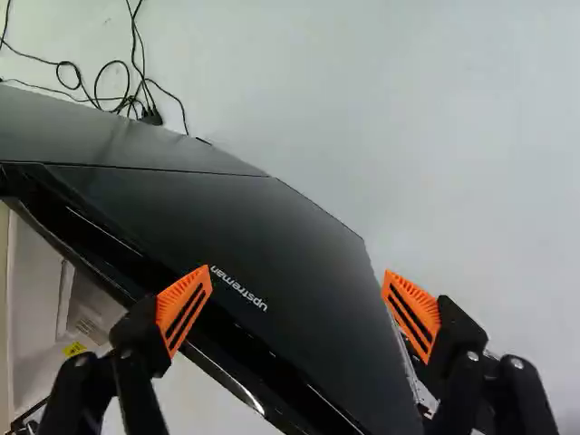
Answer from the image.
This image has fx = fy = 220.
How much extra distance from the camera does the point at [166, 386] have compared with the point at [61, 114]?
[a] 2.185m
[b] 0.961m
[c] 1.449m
b
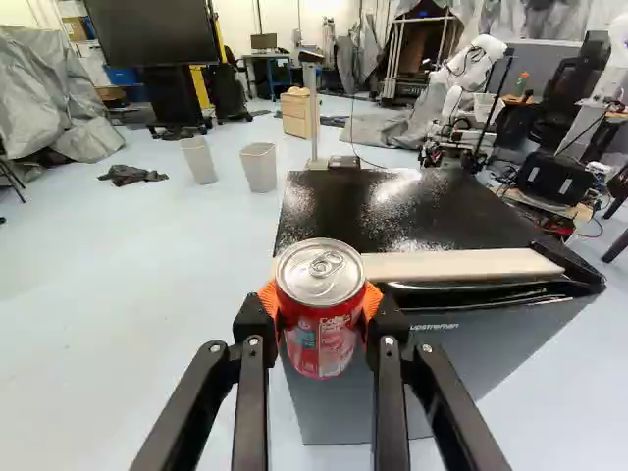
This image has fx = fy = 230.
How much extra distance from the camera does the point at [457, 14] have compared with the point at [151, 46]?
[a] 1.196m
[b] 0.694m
b
